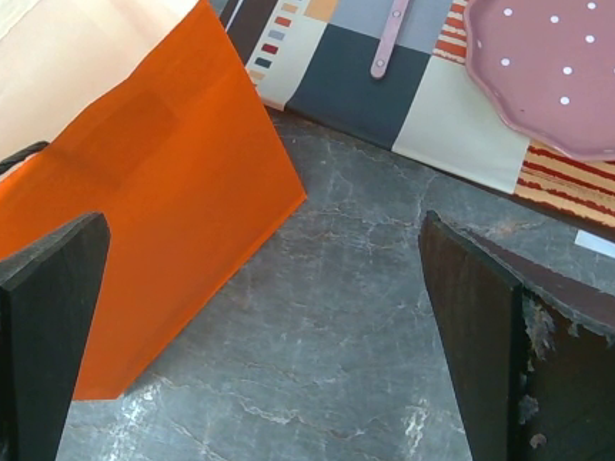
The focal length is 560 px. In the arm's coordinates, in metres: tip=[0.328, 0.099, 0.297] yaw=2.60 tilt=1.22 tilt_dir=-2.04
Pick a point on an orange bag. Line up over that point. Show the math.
Orange bag: at (176, 154)
Where the gripper would land: (338, 308)
Gap right in the picture: about -0.055 m
Gap up in the picture: about 0.052 m
Picture right, in the arm's axes = (cos(yaw), sin(yaw)) = (cos(2.60), sin(2.60)) = (-0.857, 0.516)
Picture up, in the arm's axes = (-sin(yaw), cos(yaw)) = (-0.516, -0.857)
Move = gap right * picture right + gap up * picture up = -0.055 * (-0.857, 0.516) + 0.052 * (-0.516, -0.857) = (0.020, -0.073) m
New position = tip + move = (0.328, 0.099) + (0.020, -0.073) = (0.348, 0.026) m
Length of the move = sqrt(0.020^2 + (-0.073)^2) = 0.076 m
Lined up to begin with (within 0.02 m)? 0.076 >= 0.02, so no
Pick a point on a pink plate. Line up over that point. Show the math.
Pink plate: at (597, 26)
Where the gripper would land: (338, 308)
Gap right in the picture: about 0.210 m
Gap up in the picture: about 0.202 m
Picture right, in the arm's axes = (cos(yaw), sin(yaw)) = (cos(2.60), sin(2.60)) = (-0.857, 0.516)
Picture up, in the arm's axes = (-sin(yaw), cos(yaw)) = (-0.516, -0.857)
Move = gap right * picture right + gap up * picture up = 0.210 * (-0.857, 0.516) + 0.202 * (-0.516, -0.857) = (-0.284, -0.065) m
New position = tip + move = (0.328, 0.099) + (-0.284, -0.065) = (0.044, 0.034) m
Length of the move = sqrt((-0.284)^2 + (-0.065)^2) = 0.291 m
Lined up to begin with (within 0.02 m)? 0.291 >= 0.02, so no
